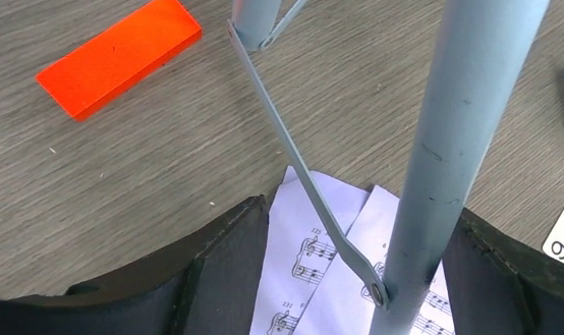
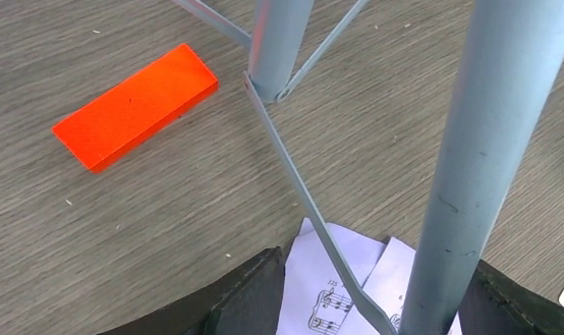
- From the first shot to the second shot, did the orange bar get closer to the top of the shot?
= no
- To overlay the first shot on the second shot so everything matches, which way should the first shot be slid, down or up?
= down
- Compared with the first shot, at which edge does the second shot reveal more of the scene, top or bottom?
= top
